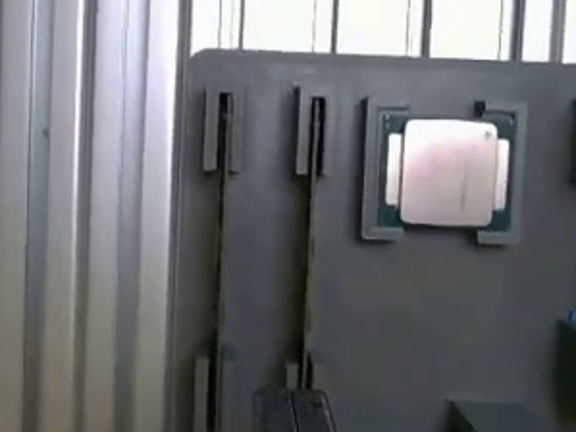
<question>Let me know the depth of the surface at (x=340, y=417). (in centimetres) Round it. Just the number.</question>
<answer>33</answer>
<question>Find the real distance, not the image one, between the surface at (x=418, y=184) and the surface at (x=380, y=307). (in centimetres) Round it. Just the number.</question>
<answer>6</answer>
<question>how far away is the surface at (x=380, y=307) from the camera in this shot
(in centimetres) Round it. Just the number.</question>
<answer>32</answer>
<question>Checking: how far is the surface at (x=274, y=228) from my camera right now? (in centimetres) Round it. Just the number.</question>
<answer>32</answer>
<question>How far would I have to move to get from the surface at (x=149, y=348) to the surface at (x=274, y=228) in a straight line? (in centimetres) Round it. Just the number.</question>
<answer>8</answer>
<question>Distance of the surface at (x=193, y=128) from the lens? (in centimetres) Round it. Just the number.</question>
<answer>31</answer>
<question>Report the point-to-point distance between the surface at (x=340, y=417) and the surface at (x=532, y=68). (in centimetres) Round it. Just the number.</question>
<answer>17</answer>
<question>Check whether the distance from the camera to the surface at (x=149, y=348) is below 24 cm. Return a boolean.</question>
<answer>False</answer>
